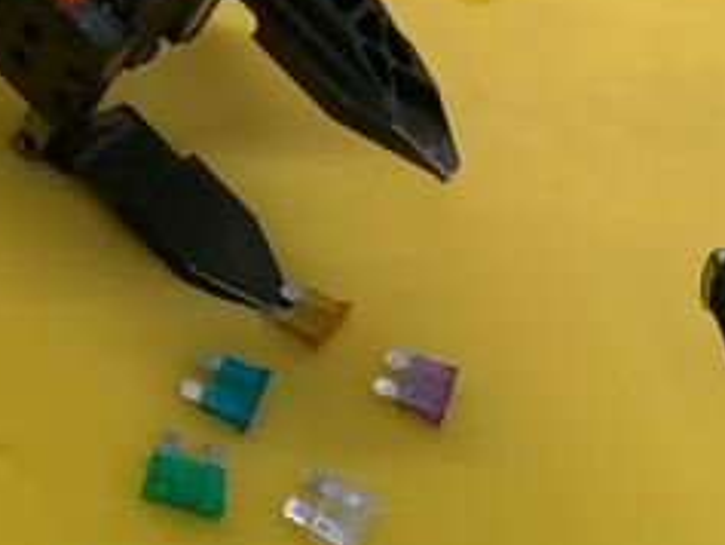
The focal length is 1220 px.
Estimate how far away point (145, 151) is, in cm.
31.6
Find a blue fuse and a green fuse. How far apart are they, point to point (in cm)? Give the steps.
Blue fuse: at (234, 396), depth: about 28.0 cm
Green fuse: at (178, 482), depth: about 25.9 cm
Offset across the image: about 1.9 cm
Depth offset = 28.0 - 25.9 = 2.1 cm
Distance = sqrt(offset across the image^2 + depth offset^2) = sqrt(1.9^2 + 2.1^2) = 2.8 cm
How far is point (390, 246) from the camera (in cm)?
33.3
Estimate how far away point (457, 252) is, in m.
0.339
